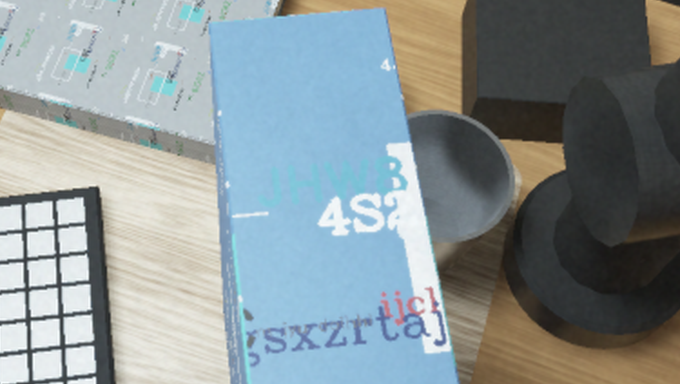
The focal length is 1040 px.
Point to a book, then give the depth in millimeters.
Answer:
(75, 4), 672 millimeters

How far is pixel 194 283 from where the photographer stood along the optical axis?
2.047 feet

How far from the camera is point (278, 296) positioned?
30.6 centimetres

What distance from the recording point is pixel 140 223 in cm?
63.8

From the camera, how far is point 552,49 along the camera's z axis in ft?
2.169
